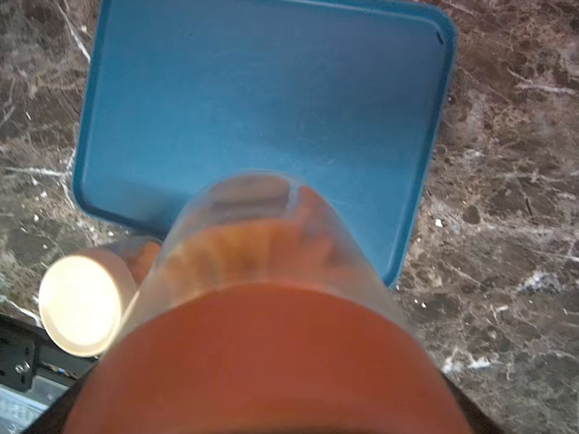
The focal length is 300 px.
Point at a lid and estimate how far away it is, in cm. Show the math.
Location: (243, 74)
Opposite edges: (88, 79), (431, 149)
Span in the image = √((431 - 88)² + (149 - 79)²) = 350 px
Physical span ≈ 38.2 cm
Depth = focal length · physical span / span in the image = 300 · 38.2 / 350 = 32.7 cm
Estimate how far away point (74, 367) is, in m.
0.382
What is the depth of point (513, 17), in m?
0.282
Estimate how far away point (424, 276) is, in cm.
30.2
